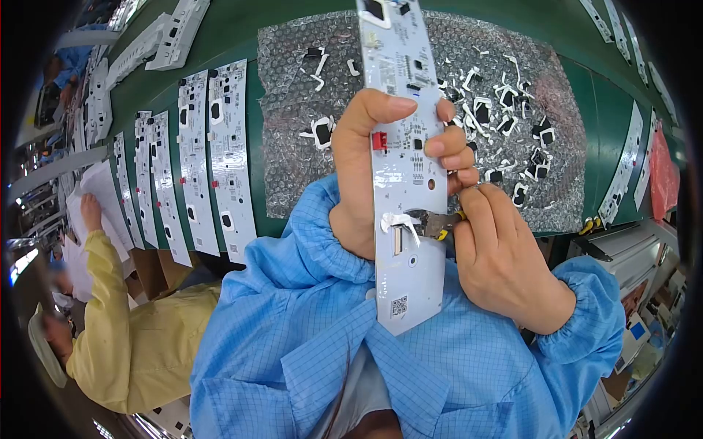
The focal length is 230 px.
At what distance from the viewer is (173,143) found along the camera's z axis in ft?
0.97

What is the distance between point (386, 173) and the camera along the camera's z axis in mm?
140

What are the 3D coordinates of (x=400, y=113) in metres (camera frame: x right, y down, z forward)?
(0.026, -0.057, 0.111)

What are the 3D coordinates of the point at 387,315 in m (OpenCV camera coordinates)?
(0.027, 0.073, 0.157)

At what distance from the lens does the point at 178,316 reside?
493mm

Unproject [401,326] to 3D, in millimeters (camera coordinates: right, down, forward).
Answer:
(41, 88, 166)

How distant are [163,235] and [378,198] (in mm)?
514

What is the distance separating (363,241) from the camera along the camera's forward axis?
157 mm

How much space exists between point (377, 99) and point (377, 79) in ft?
0.11

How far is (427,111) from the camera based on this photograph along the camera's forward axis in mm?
152

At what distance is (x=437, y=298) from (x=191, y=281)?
1021mm

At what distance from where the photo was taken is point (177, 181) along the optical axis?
1.070ft

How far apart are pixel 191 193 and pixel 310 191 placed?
300mm

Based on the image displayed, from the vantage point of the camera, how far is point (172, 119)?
0.28m

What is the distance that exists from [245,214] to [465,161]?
12.17 inches

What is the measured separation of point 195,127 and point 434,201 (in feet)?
1.20

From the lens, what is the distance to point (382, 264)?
0.15 m

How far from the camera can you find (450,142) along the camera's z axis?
14.5 centimetres
